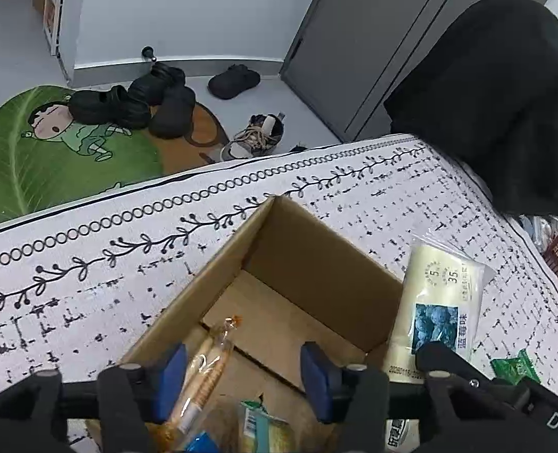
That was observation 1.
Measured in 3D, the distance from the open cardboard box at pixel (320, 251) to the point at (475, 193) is 457 millimetres.
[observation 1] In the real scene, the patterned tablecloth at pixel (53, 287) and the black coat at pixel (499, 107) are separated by 665 millimetres, point to point.
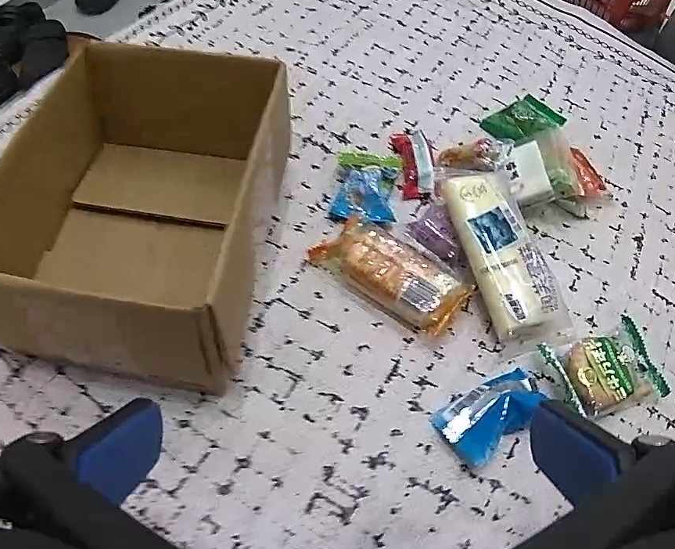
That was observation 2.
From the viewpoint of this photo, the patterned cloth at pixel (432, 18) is 587 millimetres away.
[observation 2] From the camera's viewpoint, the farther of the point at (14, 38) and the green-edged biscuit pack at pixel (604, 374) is the point at (14, 38).
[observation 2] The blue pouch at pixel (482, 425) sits 308 millimetres from the camera.
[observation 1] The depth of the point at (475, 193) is 610 millimetres.
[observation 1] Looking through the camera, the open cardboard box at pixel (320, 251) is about 291 millimetres away.
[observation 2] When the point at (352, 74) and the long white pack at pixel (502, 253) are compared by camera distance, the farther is the point at (352, 74).
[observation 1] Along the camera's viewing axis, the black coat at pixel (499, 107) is 541 millimetres out.
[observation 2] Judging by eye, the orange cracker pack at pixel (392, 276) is 360 millimetres from the camera.
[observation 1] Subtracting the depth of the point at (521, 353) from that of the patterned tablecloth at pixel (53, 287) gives -134 millimetres.
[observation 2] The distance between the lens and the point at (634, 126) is 527 millimetres.
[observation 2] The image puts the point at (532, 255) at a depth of 360 millimetres.
